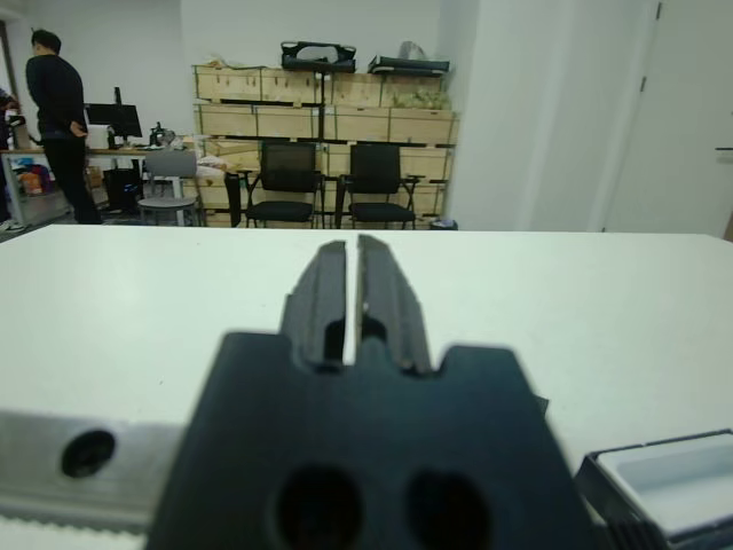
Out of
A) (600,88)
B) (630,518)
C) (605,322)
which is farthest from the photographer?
(600,88)

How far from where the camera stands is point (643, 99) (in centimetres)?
216.2

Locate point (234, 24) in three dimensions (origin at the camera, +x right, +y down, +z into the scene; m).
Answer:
(-0.940, -2.061, 2.732)

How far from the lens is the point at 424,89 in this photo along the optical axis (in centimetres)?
280.2

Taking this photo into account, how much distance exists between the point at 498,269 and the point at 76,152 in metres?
3.082

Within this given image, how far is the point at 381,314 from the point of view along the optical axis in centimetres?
7.9

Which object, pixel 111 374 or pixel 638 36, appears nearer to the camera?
pixel 111 374

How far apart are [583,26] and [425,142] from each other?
1.224 m

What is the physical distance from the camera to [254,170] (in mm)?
2879

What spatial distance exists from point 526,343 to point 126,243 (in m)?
0.590

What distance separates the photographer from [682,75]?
6.136 ft

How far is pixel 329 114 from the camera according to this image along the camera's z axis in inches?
110.06

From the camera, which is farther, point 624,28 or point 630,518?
point 624,28

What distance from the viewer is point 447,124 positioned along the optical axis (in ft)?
8.769

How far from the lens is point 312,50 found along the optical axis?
2.647 metres

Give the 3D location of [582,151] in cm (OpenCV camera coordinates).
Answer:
(168.4, -90.7, 242.8)

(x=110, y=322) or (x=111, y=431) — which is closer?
(x=111, y=431)

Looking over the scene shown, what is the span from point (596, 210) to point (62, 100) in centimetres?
382.2

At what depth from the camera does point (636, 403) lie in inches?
10.02

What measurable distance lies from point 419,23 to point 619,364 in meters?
3.422

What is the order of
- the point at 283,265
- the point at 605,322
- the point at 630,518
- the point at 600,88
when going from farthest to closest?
the point at 600,88 > the point at 283,265 > the point at 605,322 > the point at 630,518

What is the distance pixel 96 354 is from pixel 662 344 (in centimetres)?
53.4

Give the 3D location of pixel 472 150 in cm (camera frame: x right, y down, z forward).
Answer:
(95.8, -98.7, 263.2)
